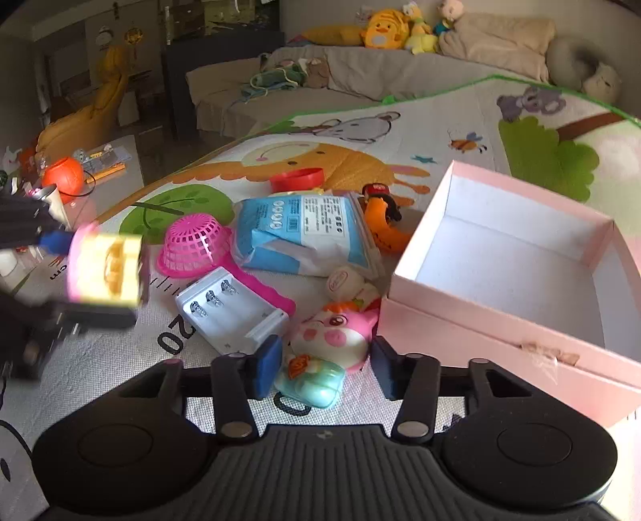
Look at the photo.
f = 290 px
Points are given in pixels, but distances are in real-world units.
### How far is the point at (275, 211) to the point at (567, 336)?
About 0.22 meters

### How far is the point at (258, 89) to the point at (304, 43)?
About 0.64 meters

### How far is the point at (204, 79) to the point at (206, 147)?
About 0.67 meters

